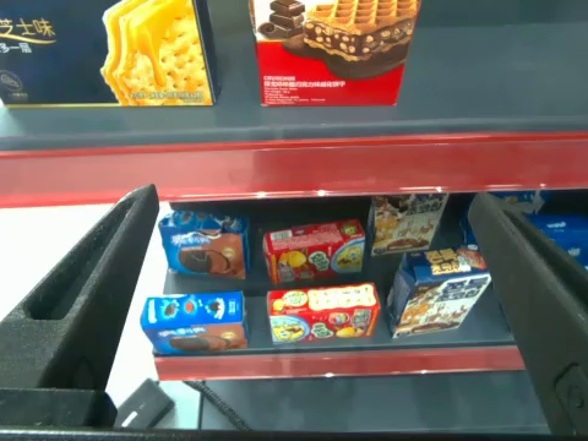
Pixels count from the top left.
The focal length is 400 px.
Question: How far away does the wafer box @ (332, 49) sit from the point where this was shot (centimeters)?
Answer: 25.1

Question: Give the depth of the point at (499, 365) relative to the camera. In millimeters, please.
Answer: 603

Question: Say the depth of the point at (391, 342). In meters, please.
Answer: 0.576

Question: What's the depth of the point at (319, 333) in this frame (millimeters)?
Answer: 568

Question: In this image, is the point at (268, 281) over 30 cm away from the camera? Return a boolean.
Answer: true

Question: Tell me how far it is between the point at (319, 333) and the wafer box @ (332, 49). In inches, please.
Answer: 16.3

